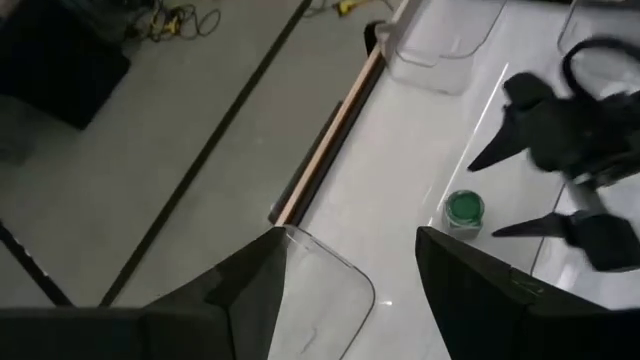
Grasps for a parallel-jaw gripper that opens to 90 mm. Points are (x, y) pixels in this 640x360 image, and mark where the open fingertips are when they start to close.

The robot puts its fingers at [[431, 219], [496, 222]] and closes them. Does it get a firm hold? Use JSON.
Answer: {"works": true}

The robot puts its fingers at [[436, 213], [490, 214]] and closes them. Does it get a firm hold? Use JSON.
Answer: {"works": true}

